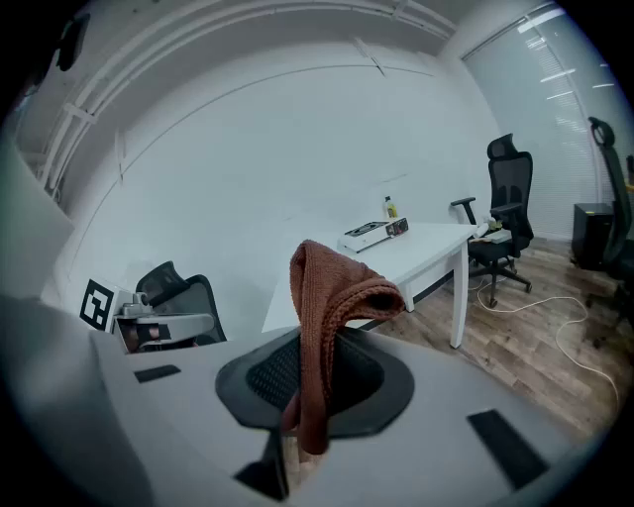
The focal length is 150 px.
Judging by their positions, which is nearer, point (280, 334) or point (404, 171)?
point (280, 334)

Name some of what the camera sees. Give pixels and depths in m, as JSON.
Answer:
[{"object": "white rectangular table", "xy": [436, 248], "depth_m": 0.462}, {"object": "rust-brown knitted cloth", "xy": [327, 297], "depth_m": 0.090}]

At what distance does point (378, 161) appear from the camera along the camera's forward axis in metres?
0.927

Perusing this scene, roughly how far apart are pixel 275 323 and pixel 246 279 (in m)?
0.613

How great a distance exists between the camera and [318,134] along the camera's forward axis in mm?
842

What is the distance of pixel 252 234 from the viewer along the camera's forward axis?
90.5cm

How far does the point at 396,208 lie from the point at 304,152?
2.476 ft

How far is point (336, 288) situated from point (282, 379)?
6.4cm

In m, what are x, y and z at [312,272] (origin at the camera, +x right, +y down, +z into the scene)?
(-0.004, 0.013, 0.095)

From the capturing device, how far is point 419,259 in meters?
0.447

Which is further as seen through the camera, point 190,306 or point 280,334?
point 190,306

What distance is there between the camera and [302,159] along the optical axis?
0.864 m

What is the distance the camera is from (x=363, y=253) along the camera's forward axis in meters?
0.715

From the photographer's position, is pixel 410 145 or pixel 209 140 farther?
pixel 410 145

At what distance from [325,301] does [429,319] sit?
1342 mm

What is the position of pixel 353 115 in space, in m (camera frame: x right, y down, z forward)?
(0.250, -0.997, 0.840)

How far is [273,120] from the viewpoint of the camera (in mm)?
786

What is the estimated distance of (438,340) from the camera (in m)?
0.783
